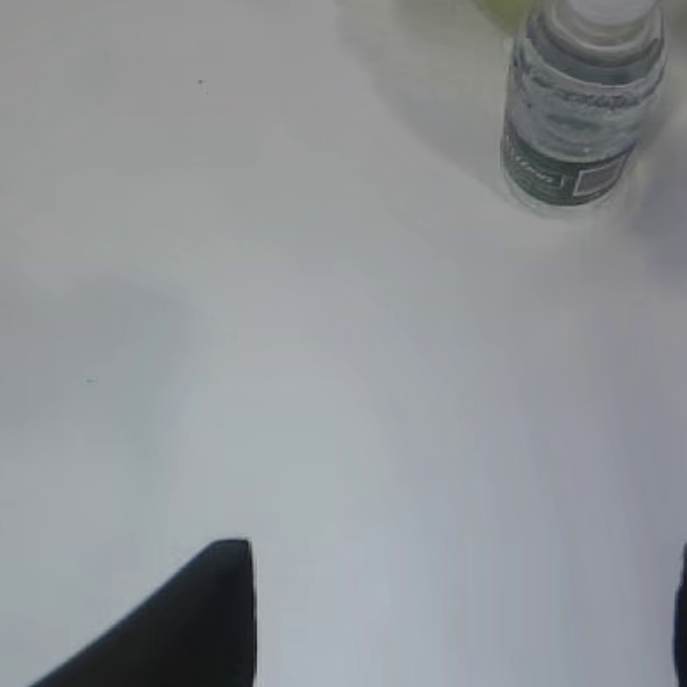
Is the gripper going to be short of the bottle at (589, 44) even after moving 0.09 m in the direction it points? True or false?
True

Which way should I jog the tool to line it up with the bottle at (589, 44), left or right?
right

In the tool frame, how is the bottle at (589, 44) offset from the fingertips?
Right by 0.043 m, up by 0.072 m and forward by 0.206 m

